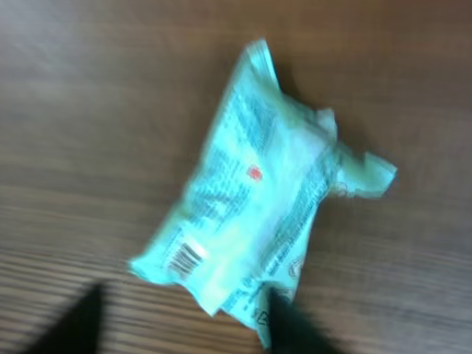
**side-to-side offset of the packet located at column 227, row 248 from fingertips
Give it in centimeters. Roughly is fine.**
right 2cm

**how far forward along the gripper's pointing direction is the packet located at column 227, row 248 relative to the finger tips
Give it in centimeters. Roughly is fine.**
approx. 5cm

